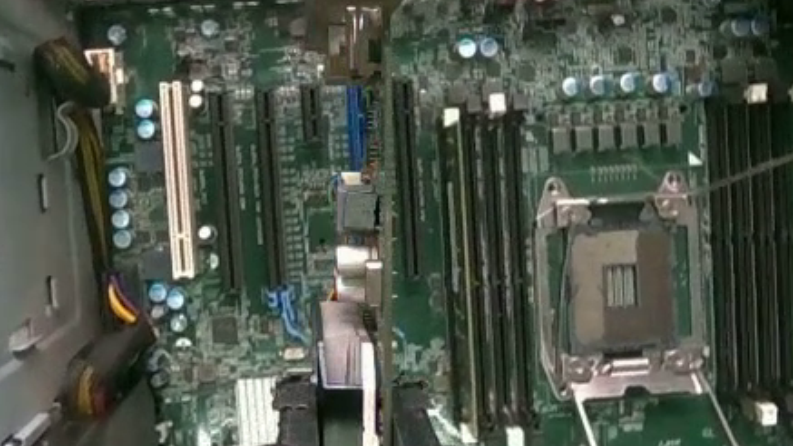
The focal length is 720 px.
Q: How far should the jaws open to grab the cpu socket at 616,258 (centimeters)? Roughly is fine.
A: 8 cm.
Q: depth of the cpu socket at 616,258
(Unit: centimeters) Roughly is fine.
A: 33 cm.
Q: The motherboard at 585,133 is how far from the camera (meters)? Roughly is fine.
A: 0.32 m.
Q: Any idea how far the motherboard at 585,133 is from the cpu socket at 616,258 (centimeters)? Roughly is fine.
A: 6 cm.
